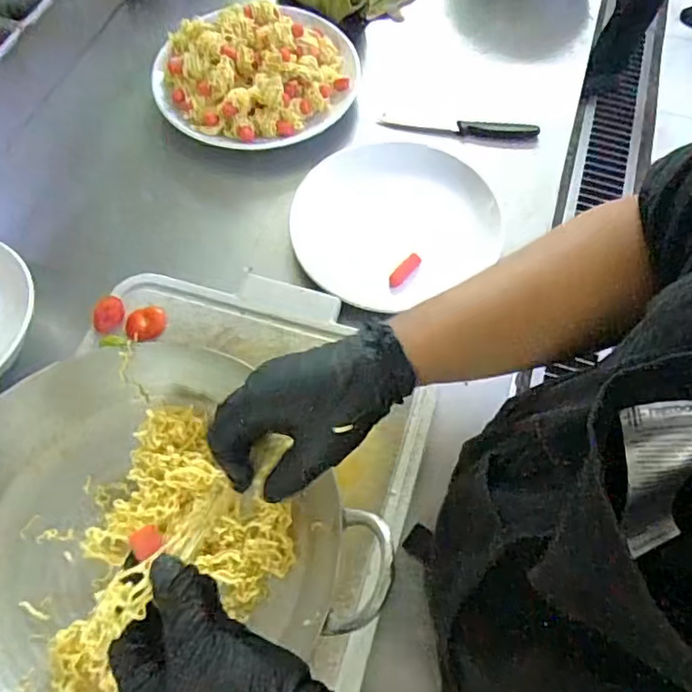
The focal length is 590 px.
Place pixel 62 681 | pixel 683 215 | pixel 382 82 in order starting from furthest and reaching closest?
pixel 382 82
pixel 62 681
pixel 683 215

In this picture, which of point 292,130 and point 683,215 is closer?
point 683,215

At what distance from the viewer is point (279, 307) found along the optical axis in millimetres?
597

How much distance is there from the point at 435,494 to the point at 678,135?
1.807 meters

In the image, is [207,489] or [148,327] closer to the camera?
[207,489]

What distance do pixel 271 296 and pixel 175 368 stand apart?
0.124 m

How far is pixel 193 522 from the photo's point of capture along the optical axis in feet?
1.240

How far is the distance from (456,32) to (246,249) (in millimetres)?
485

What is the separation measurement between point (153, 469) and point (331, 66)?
0.546m

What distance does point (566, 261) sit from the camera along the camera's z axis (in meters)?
0.360

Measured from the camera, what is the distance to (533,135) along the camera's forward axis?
725mm

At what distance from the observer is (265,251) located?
66.7 cm

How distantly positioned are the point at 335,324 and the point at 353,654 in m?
0.289

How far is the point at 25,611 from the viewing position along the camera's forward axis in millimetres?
487

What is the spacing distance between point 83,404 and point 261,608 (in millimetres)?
235

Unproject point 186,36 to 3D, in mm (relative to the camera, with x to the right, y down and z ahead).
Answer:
(-203, -395, 751)

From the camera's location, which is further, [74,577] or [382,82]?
[382,82]

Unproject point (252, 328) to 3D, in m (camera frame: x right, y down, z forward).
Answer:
(-0.093, -0.018, 0.588)

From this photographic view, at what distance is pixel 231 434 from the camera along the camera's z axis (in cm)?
38.9

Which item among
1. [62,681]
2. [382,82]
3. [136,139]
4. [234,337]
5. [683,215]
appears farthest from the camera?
[382,82]

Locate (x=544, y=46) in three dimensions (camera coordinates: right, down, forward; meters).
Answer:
(0.314, -0.474, 0.907)

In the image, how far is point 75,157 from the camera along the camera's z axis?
721mm

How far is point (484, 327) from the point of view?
14.21 inches
